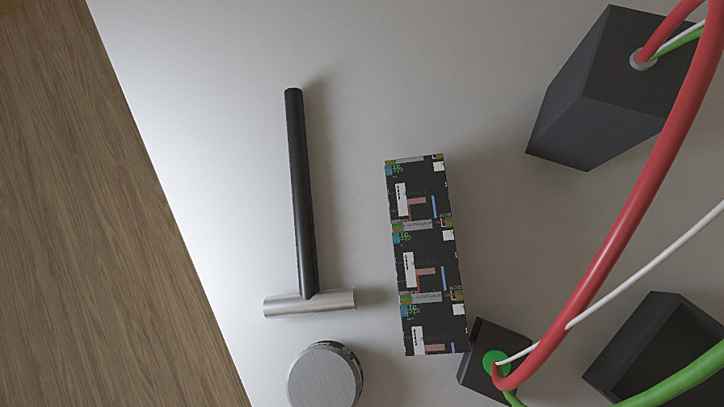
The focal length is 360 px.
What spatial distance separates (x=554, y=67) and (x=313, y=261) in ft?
1.272

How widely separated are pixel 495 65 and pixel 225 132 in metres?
0.377

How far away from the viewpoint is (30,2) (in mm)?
1734

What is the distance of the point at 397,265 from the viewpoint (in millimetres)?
374

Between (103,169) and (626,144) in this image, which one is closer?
(626,144)

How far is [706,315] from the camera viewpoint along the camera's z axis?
34.7 cm

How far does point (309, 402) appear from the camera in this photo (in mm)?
396

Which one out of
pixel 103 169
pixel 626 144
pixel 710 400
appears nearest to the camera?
pixel 626 144

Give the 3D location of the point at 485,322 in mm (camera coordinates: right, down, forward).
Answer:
(132, 128, 387)

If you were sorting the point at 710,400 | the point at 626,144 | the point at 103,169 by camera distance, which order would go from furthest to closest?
the point at 103,169 → the point at 710,400 → the point at 626,144

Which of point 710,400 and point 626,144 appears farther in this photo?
point 710,400

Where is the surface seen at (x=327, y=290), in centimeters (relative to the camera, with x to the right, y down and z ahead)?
(-4.1, 10.5, 43.4)

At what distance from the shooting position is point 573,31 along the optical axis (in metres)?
0.460

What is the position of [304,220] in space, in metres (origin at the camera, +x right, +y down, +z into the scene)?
(-0.071, 0.021, 0.443)

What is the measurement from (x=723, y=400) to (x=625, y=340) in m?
0.113

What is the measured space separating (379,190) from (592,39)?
0.264 meters

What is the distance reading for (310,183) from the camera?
476 millimetres

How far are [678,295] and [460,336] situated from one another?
218 mm

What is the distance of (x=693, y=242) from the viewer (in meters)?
0.399

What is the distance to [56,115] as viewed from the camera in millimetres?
1598

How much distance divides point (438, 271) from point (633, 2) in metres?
0.426

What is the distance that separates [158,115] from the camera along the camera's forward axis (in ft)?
1.733
